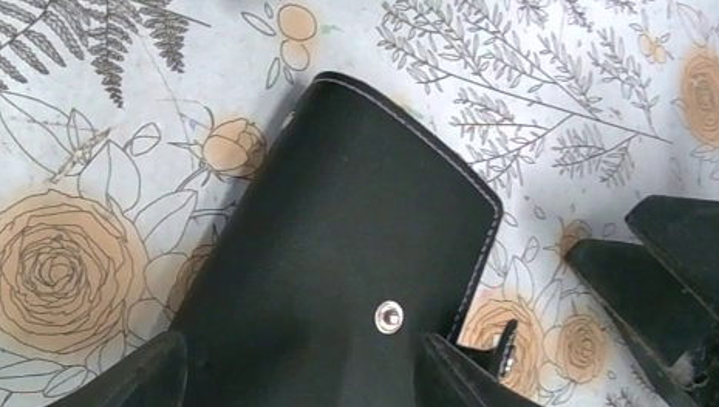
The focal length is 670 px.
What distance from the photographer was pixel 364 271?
0.18 m

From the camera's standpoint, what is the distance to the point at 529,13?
0.26 metres

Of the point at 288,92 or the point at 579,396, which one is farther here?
the point at 579,396

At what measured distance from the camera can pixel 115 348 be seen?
6.19 inches

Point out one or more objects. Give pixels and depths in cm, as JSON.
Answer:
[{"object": "card holder", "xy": [334, 277], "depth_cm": 17.2}]

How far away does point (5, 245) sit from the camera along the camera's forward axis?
14.7 centimetres

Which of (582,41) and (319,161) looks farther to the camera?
(582,41)

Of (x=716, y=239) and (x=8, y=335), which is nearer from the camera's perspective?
(x=8, y=335)

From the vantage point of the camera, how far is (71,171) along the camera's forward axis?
0.16 meters

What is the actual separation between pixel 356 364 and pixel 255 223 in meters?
0.05

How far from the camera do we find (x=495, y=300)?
23.0 centimetres

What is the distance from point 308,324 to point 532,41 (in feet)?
0.48

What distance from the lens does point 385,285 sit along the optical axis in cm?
18.1

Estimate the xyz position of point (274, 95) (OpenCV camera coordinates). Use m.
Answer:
(-0.025, -0.030, 0.192)

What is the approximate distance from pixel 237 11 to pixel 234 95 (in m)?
0.02

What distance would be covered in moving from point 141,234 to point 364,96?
7.0 cm

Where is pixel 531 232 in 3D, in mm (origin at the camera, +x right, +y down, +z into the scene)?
(61, 11, 244)

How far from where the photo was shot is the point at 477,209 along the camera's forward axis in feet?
0.67
